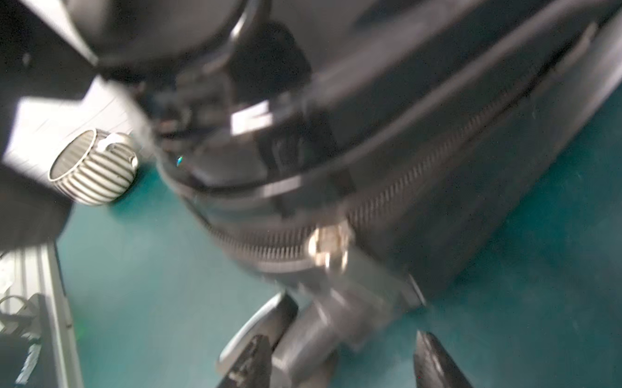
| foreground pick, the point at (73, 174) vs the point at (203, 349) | The point at (203, 349). |
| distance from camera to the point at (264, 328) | 173 millimeters. |
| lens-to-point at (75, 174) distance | 437 millimeters. |
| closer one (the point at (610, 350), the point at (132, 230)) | The point at (610, 350). |
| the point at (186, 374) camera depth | 281 millimeters. |
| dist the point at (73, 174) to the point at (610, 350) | 560 millimeters. |
